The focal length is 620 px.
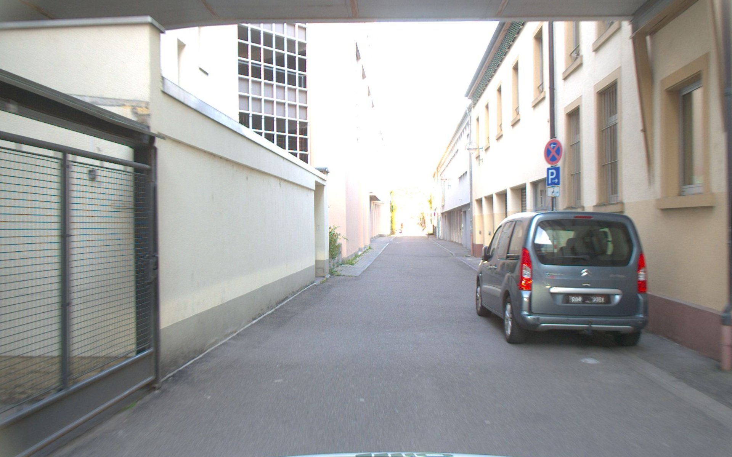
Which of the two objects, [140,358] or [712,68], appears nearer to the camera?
[140,358]

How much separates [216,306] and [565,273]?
4547mm

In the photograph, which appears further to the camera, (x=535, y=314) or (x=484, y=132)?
(x=484, y=132)

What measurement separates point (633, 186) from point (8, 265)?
886 centimetres

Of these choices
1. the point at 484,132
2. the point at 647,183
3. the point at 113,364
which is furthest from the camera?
the point at 484,132

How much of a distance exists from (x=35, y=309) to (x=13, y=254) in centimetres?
55

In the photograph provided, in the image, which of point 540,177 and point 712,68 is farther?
point 540,177

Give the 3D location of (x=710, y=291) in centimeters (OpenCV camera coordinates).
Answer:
(412, 78, 749)

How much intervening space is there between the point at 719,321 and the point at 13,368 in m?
7.67

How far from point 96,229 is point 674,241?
733 centimetres

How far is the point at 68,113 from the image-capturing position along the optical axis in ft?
14.6

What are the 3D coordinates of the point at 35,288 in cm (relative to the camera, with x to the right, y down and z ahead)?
(-328, 59, 600)

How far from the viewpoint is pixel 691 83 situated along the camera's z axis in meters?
8.26

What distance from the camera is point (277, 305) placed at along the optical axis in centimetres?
1149

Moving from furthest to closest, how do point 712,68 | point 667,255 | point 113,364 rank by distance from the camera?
point 667,255
point 712,68
point 113,364

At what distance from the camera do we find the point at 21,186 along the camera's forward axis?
6.02 meters

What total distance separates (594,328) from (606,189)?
459cm

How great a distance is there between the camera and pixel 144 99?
597 centimetres

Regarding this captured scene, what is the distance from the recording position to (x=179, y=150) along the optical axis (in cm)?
676

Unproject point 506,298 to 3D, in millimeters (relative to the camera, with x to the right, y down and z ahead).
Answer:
(1928, 1009, 8798)

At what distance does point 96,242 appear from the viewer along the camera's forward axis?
5.97m

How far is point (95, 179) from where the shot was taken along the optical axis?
5.92 meters

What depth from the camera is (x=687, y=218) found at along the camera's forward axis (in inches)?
320
